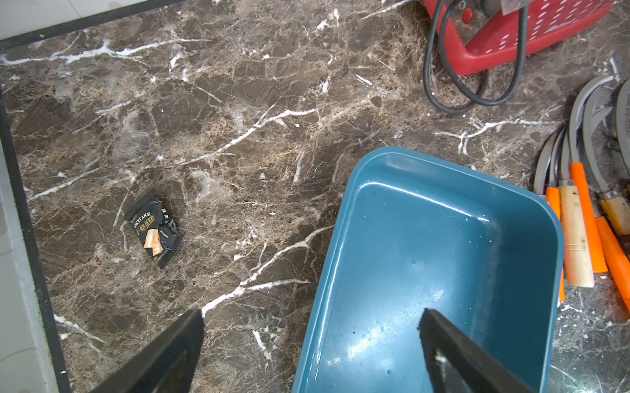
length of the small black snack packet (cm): 8
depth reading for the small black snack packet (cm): 26
